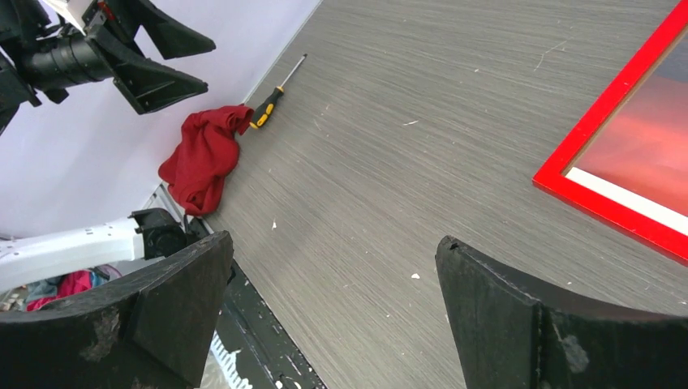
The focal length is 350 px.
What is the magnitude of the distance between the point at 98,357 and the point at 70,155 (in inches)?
33.89

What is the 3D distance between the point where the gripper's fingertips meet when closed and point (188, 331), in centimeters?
6.5

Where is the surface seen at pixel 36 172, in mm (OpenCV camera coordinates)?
(-628, -55, 717)

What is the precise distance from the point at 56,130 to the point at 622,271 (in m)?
0.95

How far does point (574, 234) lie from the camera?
38.2 cm

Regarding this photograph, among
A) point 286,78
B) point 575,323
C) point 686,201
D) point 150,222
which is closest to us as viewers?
point 575,323

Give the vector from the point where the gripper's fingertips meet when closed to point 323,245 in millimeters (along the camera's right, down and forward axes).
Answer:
(-23, 57, 407)

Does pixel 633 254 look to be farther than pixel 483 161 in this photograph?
No

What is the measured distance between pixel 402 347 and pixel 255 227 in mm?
348

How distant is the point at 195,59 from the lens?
31.49 inches

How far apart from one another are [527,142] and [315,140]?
356 millimetres

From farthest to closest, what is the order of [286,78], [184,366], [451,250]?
[286,78] → [451,250] → [184,366]

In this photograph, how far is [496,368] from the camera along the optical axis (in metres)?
0.09

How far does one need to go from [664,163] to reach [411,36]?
42.1 centimetres

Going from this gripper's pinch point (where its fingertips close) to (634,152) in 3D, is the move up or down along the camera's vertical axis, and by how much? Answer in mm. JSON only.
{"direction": "up", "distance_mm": 68}

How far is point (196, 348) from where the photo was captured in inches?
4.51

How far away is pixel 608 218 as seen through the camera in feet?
1.17

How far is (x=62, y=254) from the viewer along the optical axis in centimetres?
49.7

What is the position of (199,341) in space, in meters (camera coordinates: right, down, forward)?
(-0.047, 0.048, 0.116)

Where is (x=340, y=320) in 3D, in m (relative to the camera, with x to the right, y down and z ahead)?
(0.001, 0.171, 0.493)

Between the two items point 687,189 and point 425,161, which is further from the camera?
point 425,161

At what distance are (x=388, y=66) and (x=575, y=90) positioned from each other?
30.1 cm

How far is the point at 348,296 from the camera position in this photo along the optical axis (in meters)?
0.50

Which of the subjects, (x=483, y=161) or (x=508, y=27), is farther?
(x=508, y=27)

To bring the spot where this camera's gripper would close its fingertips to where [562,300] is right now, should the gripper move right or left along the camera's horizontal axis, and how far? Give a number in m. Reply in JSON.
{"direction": "right", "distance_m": 0.052}

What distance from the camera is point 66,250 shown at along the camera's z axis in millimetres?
500

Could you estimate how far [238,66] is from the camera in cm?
86.4
